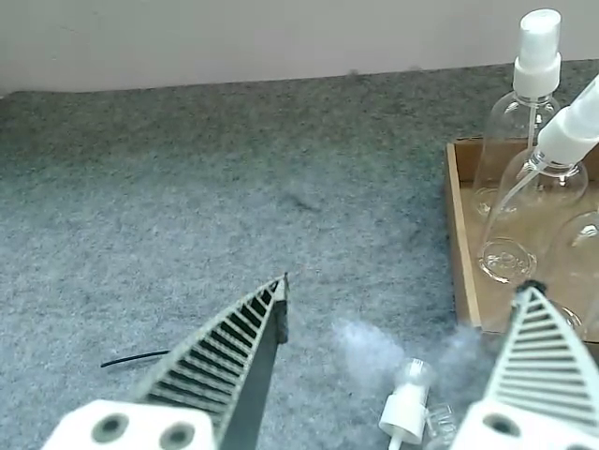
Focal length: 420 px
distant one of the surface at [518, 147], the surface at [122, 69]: surface at [122, 69]
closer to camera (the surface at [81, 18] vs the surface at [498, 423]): surface at [498, 423]
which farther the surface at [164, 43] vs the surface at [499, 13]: surface at [164, 43]
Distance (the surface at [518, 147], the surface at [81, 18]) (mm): 444
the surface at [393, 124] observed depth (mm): 401
